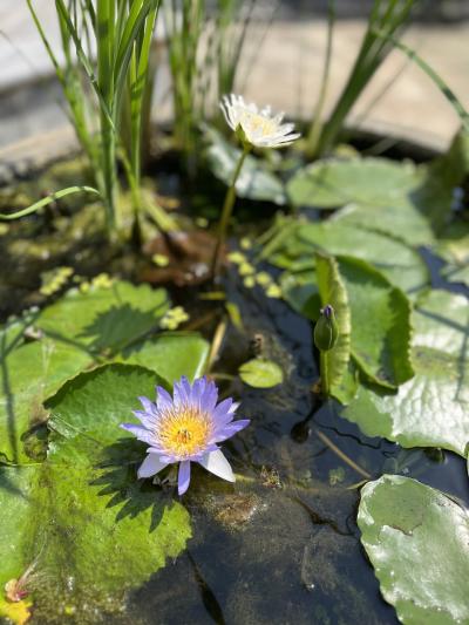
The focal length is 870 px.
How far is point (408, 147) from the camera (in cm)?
123.3
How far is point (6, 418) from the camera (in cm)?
81.7
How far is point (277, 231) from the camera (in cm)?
108.9
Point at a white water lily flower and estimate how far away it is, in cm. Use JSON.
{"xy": [257, 123], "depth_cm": 86.7}
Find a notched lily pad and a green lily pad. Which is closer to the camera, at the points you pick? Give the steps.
Notched lily pad: at (104, 316), depth ≈ 91.7 cm
Green lily pad: at (376, 195), depth ≈ 111.7 cm
Compare the depths: 91.7 < 111.7
Closer to the camera: notched lily pad
